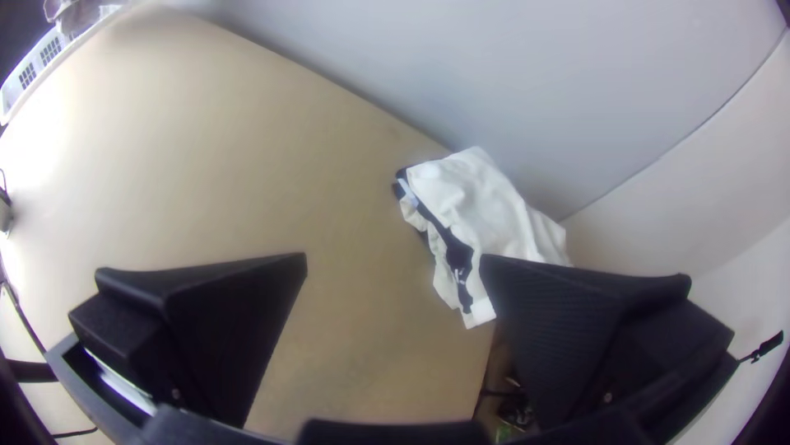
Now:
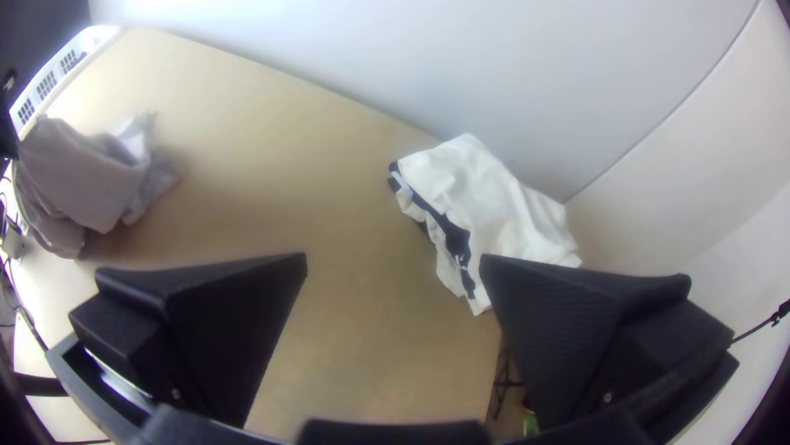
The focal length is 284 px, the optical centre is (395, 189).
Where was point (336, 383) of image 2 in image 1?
[327, 386]
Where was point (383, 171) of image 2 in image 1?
[388, 177]
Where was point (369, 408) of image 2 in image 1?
[358, 412]
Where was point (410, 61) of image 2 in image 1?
[424, 64]
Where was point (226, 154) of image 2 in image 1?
[230, 144]
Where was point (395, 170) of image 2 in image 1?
[402, 177]
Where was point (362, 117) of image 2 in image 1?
[371, 117]
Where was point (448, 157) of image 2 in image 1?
[457, 171]
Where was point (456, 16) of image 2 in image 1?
[476, 25]
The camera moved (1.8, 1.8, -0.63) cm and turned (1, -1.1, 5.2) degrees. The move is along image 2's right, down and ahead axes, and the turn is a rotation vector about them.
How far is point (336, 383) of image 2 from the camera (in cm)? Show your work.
In image 1: (327, 386)
Lens distortion: too large to triangulate
Depth by eye ≈ 30.4 cm
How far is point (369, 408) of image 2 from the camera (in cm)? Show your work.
In image 1: (358, 412)
Lens distortion: too large to triangulate
Depth by eye ≈ 29.8 cm
